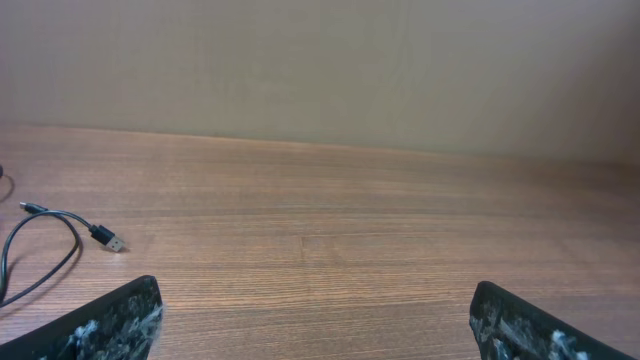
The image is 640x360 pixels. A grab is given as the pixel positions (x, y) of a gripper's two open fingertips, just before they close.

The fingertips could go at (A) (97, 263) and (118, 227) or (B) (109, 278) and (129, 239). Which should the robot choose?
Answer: A

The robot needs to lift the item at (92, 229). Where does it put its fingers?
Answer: [[88, 259], [118, 229]]

